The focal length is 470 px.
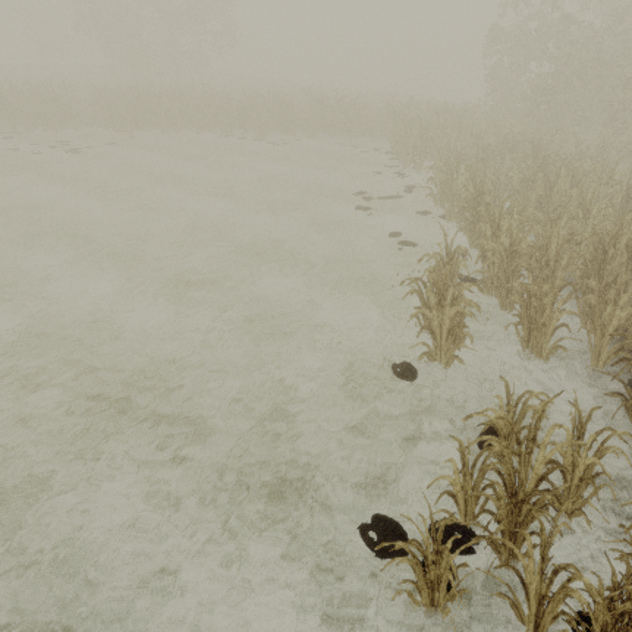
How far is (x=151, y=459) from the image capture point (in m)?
6.14

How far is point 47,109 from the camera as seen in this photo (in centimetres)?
2202

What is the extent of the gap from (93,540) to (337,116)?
2204 centimetres

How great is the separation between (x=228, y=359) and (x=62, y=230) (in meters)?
7.54

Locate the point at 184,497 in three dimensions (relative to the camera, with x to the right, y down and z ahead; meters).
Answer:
(-1.47, 2.09, 5.60)

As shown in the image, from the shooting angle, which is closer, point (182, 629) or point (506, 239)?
point (182, 629)

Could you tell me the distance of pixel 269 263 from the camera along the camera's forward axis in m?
11.1

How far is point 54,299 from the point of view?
386 inches

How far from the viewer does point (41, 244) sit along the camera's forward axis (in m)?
12.1

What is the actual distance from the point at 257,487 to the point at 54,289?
6843 mm

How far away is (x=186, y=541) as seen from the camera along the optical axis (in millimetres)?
5103

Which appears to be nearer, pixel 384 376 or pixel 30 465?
pixel 30 465

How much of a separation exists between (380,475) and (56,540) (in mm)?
3487

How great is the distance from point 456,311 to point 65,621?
544 cm

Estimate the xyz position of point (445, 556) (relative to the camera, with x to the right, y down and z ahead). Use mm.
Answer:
(1016, 1875, 3525)

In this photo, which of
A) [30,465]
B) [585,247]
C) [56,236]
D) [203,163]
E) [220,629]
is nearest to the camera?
[220,629]

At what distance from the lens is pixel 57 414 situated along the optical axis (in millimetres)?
6974

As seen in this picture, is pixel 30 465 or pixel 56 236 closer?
pixel 30 465

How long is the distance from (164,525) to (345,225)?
9.55 meters

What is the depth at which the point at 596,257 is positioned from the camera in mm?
6750

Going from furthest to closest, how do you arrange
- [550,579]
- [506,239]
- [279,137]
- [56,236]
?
[279,137]
[56,236]
[506,239]
[550,579]
